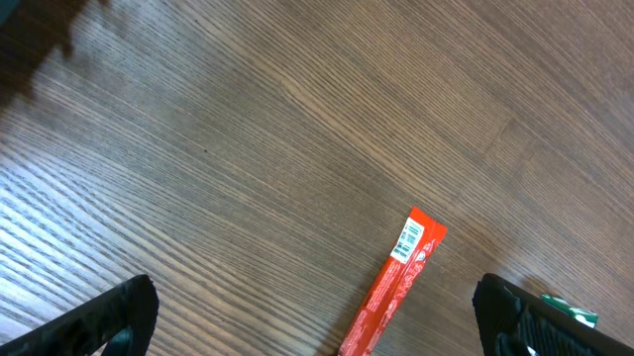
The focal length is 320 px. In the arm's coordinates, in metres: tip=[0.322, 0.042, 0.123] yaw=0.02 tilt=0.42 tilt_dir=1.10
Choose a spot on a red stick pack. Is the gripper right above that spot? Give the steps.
Red stick pack: pixel (423, 232)
Going straight down, the gripper lands at: (277, 208)
Offset right in the image: about 0.114 m
Offset up in the image: about -0.022 m
Image right, in the arm's axes = (cos(yaw), sin(yaw)) = (cos(0.02), sin(0.02)) = (1.000, 0.020)
Image up, in the arm's axes = (-sin(yaw), cos(yaw)) = (-0.020, 1.000)
Move = offset right * image right + offset up * image up = 0.114 * (1.000, 0.020) + (-0.022) * (-0.020, 1.000) = (0.114, -0.020) m
Target = tip + move = (0.322, 0.042) + (0.114, -0.020) = (0.436, 0.022) m
Length of the move = sqrt(0.114^2 + (-0.020)^2) = 0.116 m
Lined up (within 0.02 m)? 0.116 >= 0.02, so no
